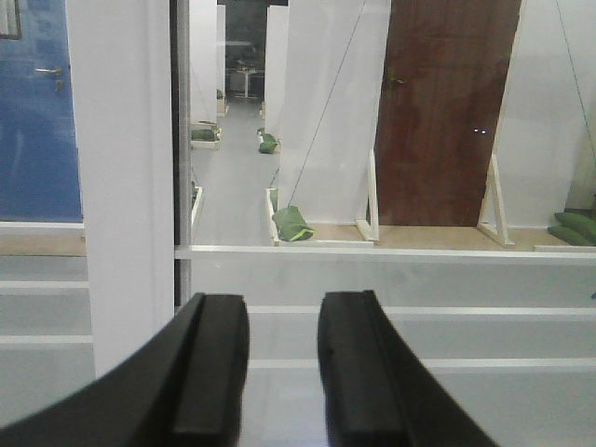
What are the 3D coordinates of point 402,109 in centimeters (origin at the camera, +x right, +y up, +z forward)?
(10.5, 8.6, 42.3)

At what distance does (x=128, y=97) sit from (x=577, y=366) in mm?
548

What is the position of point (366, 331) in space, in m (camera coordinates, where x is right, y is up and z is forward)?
(0.016, -0.027, 0.097)

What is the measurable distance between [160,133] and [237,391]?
328 mm

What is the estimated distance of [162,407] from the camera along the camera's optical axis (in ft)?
0.240

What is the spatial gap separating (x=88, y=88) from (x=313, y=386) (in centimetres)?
37.4

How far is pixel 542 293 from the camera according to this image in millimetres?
486

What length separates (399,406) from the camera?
7.6 centimetres

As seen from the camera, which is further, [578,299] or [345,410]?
[578,299]

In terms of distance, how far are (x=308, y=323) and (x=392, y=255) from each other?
4.34 inches

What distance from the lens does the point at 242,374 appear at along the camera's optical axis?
0.321ft

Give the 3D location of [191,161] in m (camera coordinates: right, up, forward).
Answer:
(-0.095, 0.040, 0.449)

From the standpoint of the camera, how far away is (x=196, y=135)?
44.6cm

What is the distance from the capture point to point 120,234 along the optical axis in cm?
41.0

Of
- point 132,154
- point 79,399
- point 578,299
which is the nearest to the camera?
point 79,399

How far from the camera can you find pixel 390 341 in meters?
0.095

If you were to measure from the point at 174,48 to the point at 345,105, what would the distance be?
158mm

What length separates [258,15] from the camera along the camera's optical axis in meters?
0.383

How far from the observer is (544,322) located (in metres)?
0.497

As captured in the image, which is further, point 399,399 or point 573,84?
point 573,84

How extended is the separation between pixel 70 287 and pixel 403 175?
1.170 ft

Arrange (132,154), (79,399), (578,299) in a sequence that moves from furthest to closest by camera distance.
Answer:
(578,299) > (132,154) > (79,399)
